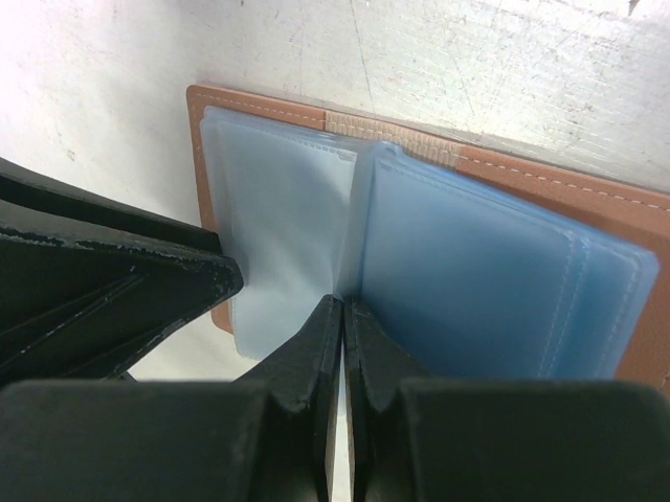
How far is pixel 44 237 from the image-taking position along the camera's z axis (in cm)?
11.4

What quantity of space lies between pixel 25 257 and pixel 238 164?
0.215 ft

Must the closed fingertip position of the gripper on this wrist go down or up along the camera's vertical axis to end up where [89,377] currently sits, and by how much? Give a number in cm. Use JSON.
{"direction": "down", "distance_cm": 1.9}

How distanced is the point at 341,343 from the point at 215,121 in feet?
0.28

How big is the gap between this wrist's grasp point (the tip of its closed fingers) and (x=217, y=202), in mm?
58

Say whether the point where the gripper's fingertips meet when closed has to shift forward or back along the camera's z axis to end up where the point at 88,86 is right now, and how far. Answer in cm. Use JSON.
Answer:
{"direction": "forward", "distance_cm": 6.2}

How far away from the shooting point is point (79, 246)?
12.2cm

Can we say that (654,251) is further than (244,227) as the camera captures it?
No

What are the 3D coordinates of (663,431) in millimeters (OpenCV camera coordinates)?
(23, 13, 31)

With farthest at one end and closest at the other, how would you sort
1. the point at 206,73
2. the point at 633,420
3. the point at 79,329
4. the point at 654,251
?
the point at 206,73 → the point at 79,329 → the point at 654,251 → the point at 633,420

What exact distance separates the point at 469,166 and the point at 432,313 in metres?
0.04

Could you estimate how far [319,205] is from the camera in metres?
0.14

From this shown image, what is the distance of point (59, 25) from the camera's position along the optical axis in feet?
0.69

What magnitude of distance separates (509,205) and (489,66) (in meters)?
0.03

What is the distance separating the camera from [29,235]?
4.36 inches

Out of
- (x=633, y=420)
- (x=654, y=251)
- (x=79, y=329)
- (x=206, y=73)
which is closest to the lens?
(x=633, y=420)

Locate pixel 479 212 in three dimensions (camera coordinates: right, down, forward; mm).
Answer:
(35, -9, 109)

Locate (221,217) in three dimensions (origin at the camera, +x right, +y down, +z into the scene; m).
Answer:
(-0.041, -0.012, 0.165)

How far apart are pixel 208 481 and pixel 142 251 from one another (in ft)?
0.39

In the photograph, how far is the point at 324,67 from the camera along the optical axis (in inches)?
5.07

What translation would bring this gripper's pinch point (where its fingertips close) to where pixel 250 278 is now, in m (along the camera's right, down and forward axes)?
(-0.033, -0.008, 0.020)

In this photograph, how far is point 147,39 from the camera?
0.17 metres

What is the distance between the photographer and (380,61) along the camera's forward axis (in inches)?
4.61

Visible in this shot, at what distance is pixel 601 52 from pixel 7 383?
0.530 feet

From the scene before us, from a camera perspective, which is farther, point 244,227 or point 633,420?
point 244,227

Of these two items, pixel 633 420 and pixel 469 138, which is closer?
pixel 633 420

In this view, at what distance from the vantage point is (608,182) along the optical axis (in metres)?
0.09
